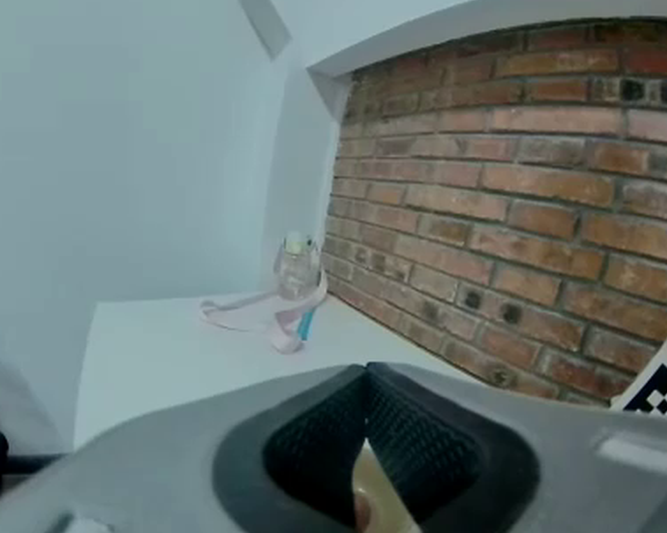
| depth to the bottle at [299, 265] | 72.6 cm. |
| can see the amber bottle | No. |
